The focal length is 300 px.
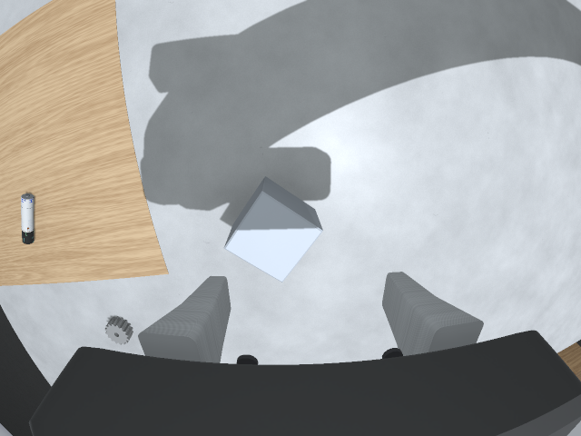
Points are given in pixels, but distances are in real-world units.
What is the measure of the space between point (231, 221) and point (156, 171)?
7.2 centimetres

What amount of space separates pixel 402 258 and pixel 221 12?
0.817 ft

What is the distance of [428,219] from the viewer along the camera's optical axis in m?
0.24

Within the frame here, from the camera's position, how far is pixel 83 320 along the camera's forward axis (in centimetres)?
26.4

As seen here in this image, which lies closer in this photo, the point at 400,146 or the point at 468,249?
the point at 400,146

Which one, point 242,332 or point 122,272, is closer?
point 122,272

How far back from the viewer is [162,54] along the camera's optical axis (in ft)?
0.61

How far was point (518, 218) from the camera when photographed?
0.798ft

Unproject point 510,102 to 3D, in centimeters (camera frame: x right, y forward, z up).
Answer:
(19.9, 20.4, 10.5)

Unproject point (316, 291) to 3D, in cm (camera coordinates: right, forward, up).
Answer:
(2.3, 25.7, -6.4)

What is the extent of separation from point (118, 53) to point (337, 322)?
0.30 meters

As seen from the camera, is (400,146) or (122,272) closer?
(400,146)

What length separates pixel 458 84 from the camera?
0.20 meters

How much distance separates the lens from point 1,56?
164 mm

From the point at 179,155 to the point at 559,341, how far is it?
60.7 centimetres

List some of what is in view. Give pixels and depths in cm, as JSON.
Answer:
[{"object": "gear", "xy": [119, 330], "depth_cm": 25.1}, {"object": "block", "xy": [273, 230], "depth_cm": 18.6}, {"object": "battery", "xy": [27, 218], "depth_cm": 20.9}]

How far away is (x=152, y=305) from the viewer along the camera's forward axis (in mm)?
258

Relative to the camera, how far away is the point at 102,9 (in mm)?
166
